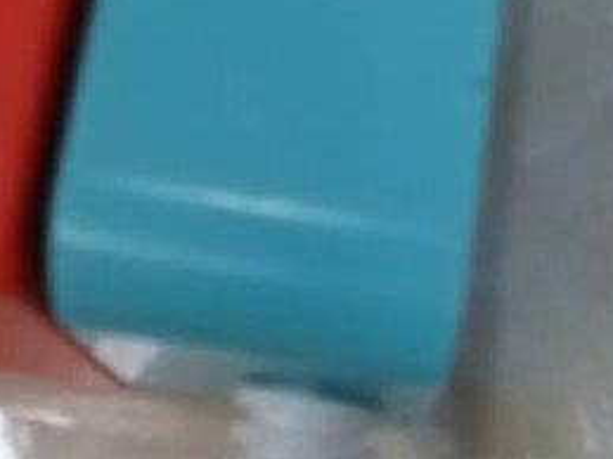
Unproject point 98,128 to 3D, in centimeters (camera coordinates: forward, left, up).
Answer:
(8.9, 1.5, 0.7)

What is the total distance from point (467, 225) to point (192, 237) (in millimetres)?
20

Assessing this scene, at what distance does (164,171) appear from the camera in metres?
0.088

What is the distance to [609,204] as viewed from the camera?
0.134m

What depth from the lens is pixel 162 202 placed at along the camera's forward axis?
8.7cm

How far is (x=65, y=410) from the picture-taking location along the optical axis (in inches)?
5.72

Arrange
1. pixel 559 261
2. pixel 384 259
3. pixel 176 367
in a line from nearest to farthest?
pixel 384 259
pixel 176 367
pixel 559 261

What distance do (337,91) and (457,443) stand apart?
0.183 ft

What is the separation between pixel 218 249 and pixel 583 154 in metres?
0.063

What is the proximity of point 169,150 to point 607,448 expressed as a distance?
2.53 inches

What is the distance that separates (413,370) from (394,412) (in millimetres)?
17

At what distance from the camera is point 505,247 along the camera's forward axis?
5.34 inches

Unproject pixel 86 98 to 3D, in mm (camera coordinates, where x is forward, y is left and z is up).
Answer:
(89, 16, 10)

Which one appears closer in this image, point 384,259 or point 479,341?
point 384,259

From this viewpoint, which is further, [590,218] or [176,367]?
[590,218]

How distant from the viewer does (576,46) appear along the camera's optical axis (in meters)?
0.140

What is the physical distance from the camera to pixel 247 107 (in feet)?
0.291

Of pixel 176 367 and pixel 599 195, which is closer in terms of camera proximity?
pixel 176 367

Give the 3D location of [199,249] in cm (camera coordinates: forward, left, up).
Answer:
(8.7, 0.8, -0.1)

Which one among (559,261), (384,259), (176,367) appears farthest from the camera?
(559,261)

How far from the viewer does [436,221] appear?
8.7 cm

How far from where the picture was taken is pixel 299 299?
3.45 inches
